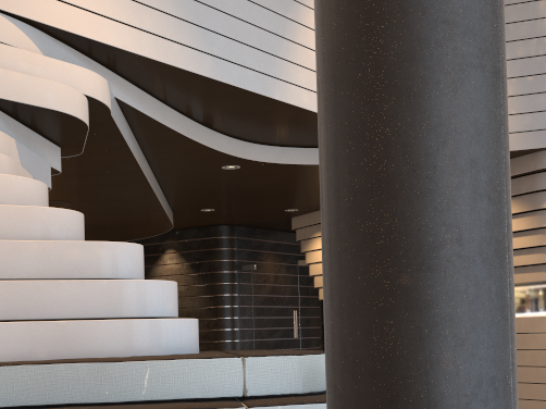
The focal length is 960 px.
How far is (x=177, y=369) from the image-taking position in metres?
3.72

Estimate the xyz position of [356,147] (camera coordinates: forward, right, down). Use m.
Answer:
(1.84, 0.16, -0.11)

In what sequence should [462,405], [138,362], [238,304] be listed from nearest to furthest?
[462,405]
[138,362]
[238,304]

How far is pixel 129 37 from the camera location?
6.48 metres

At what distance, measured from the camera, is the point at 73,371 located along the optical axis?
3.62 m

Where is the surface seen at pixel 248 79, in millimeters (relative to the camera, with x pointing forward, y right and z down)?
(7618, -195, -957)

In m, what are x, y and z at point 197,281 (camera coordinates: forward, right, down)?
(15.08, -1.19, 1.21)

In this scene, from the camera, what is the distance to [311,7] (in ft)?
28.0

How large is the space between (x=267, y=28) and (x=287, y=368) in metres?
4.55

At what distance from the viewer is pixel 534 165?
9.79m

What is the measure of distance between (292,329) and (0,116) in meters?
9.37

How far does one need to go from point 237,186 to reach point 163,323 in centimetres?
714

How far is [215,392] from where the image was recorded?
12.3 feet

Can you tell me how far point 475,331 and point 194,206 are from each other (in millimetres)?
11123

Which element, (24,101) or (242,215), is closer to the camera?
(24,101)

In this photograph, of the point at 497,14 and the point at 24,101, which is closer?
the point at 497,14

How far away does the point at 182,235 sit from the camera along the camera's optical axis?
15.3 m

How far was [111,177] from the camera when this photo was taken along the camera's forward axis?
9.23m

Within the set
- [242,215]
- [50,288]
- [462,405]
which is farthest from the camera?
[242,215]

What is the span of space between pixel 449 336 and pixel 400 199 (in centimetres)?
27

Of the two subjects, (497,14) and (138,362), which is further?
(138,362)

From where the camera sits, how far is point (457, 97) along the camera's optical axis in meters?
1.81

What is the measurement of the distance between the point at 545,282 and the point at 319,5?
9.17 m
